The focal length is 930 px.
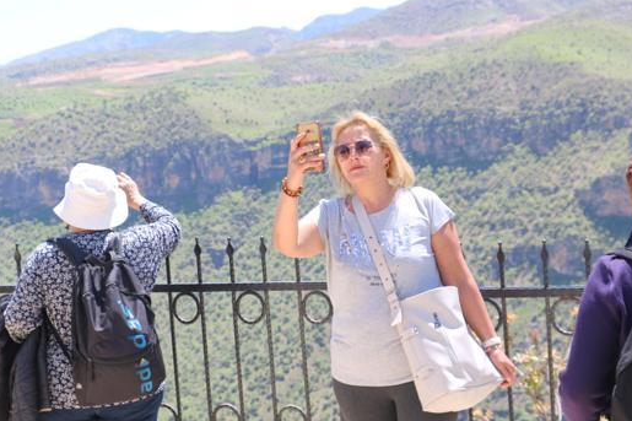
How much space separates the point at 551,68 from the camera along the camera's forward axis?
193 feet

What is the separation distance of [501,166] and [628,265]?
174ft

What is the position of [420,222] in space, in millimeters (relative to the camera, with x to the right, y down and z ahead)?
(318, 37, 2834)

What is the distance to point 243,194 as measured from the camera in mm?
61359

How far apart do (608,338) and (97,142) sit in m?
61.7

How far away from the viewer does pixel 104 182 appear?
3009 mm

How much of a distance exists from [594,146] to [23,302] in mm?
51192

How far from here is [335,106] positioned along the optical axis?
63.8 m

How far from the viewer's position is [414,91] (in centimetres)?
6313

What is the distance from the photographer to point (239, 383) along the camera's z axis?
3541mm

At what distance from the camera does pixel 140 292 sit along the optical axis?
2.94 meters

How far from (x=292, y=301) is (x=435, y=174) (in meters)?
28.7

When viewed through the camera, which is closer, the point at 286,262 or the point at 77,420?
the point at 77,420

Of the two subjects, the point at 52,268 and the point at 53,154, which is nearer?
the point at 52,268

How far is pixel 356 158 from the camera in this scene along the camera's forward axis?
2878 mm

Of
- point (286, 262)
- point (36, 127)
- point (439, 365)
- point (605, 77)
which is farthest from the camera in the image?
point (36, 127)

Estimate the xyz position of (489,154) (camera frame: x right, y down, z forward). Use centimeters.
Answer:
(1035, -337, 5573)

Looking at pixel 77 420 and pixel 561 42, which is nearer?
pixel 77 420

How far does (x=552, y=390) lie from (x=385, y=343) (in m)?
0.76

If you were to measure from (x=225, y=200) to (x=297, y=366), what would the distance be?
39.2 m

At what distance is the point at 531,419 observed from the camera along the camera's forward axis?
24017 mm

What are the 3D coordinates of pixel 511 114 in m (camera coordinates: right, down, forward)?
(11.67, -5.72, 55.82)

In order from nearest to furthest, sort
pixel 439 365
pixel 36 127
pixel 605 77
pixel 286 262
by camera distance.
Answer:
pixel 439 365
pixel 286 262
pixel 605 77
pixel 36 127
